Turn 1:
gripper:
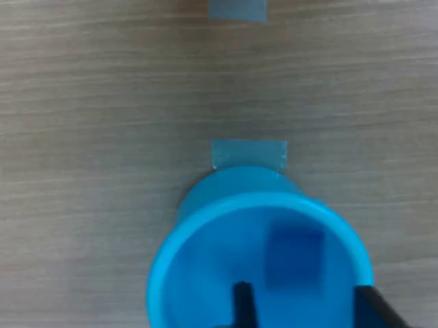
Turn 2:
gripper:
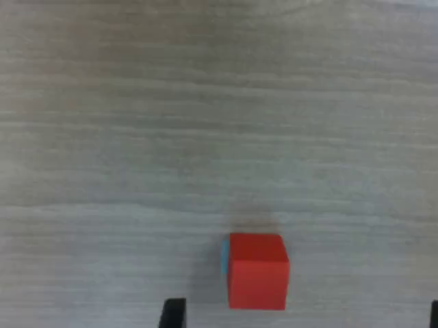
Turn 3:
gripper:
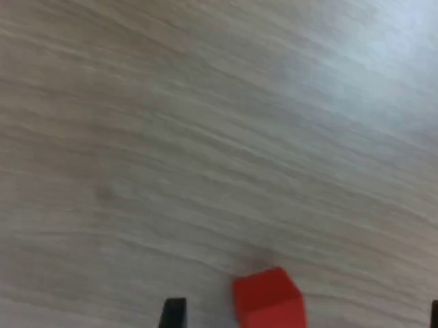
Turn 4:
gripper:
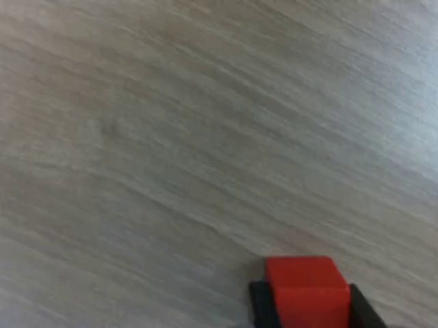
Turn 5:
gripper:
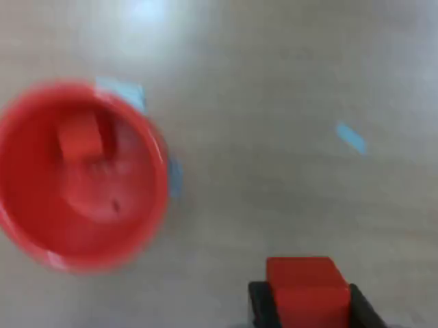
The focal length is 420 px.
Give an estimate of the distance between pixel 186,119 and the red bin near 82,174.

approximately 8.2 cm

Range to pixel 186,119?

approximately 28.9 cm

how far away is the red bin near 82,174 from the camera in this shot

approximately 28.8 cm

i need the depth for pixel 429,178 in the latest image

approximately 29.4 cm

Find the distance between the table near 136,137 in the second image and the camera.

approximately 18.9 cm

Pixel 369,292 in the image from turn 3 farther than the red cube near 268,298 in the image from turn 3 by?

approximately 3.7 cm

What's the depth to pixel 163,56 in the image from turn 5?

approximately 28.3 cm

